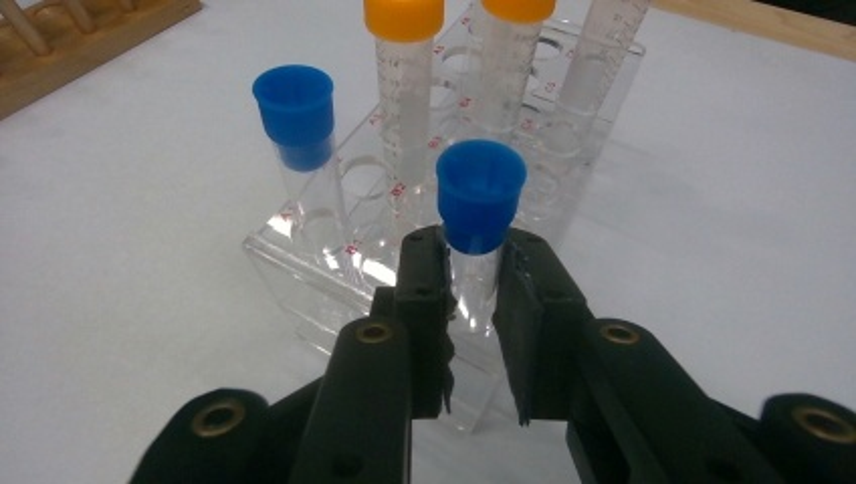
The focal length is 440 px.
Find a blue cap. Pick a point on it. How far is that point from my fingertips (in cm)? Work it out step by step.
Where the fingertips would meet: at (462, 267), depth ≈ 11.2 cm
Blue cap: at (479, 166), depth ≈ 6.8 cm
Ahead = object depth - fingertip depth = 6.8 - 11.2 = -4.4 cm
Right of the fingertips ≈ -0.1 cm
Down from the fingertips ≈ -1.8 cm
Total distance = sqrt(ahead^2 + right^2 + down^2) = sqrt((-4.4)^2 + (-0.1)^2 + (-1.8)^2) = 4.8 cm
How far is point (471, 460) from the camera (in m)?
0.158
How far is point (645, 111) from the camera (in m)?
0.266
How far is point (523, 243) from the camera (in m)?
0.095
